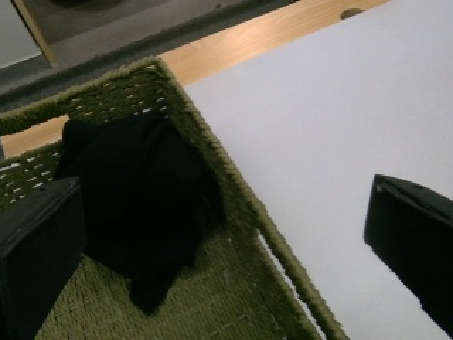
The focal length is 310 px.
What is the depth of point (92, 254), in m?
0.228
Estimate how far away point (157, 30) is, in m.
1.436
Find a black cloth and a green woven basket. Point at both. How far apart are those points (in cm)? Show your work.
Black cloth: at (135, 163), depth: about 19.7 cm
Green woven basket: at (231, 301), depth: about 25.8 cm
Gap across the image: about 13.4 cm
Depth gap = 25.8 - 19.7 = 6.1 cm
Distance = sqrt(gap across the image^2 + depth gap^2) = sqrt(13.4^2 + 6.1^2) = 14.7 cm
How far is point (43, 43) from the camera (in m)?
1.260
